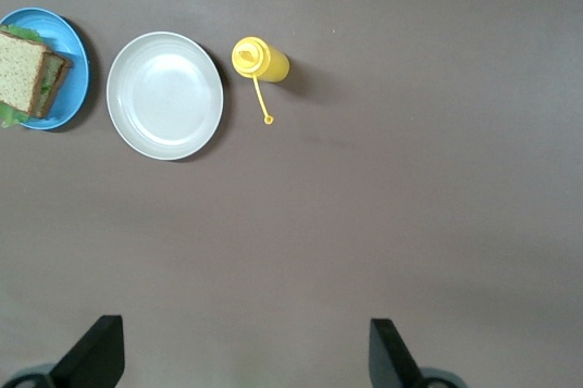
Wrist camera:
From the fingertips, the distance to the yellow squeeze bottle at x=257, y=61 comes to 38.0 centimetres.
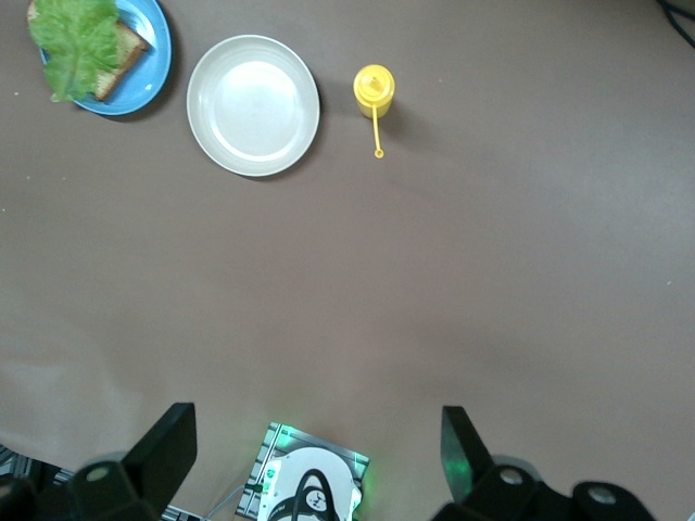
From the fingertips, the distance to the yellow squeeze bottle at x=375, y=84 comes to 41.7 centimetres.
